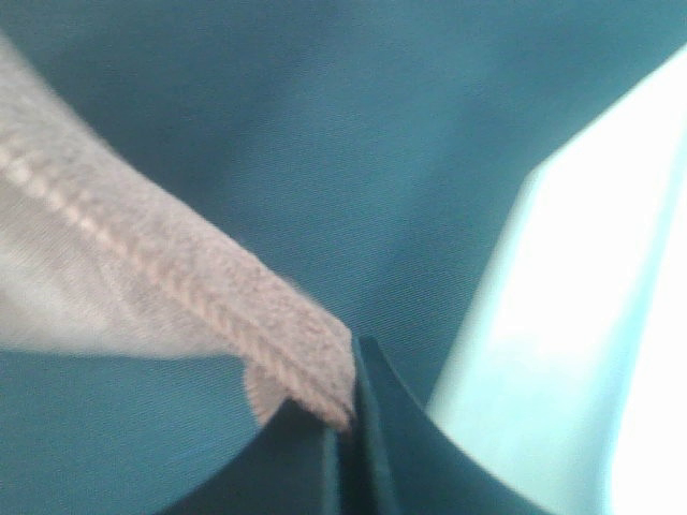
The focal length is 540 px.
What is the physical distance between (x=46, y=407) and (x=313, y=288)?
7.52 inches

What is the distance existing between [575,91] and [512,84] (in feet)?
0.225

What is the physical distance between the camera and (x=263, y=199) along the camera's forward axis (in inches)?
16.64

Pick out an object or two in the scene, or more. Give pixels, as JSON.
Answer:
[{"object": "towel", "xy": [161, 279]}]

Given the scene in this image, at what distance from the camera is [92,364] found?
1.158 feet

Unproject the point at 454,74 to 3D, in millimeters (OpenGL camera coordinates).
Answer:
(106, 158, -516)

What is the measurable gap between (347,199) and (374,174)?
3.5 cm

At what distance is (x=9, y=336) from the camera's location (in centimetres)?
34.0

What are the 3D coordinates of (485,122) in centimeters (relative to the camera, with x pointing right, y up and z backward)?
(13.4, 11.0, -51.0)

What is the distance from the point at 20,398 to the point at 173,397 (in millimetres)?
90

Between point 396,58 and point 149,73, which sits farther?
point 396,58

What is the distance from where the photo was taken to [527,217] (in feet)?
1.593

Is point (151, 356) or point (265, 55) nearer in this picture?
point (151, 356)

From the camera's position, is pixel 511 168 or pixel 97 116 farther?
pixel 511 168

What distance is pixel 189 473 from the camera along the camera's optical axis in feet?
1.152

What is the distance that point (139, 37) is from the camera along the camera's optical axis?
43.1 centimetres

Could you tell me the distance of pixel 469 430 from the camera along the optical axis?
40.0 cm

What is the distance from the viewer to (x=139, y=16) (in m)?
0.436
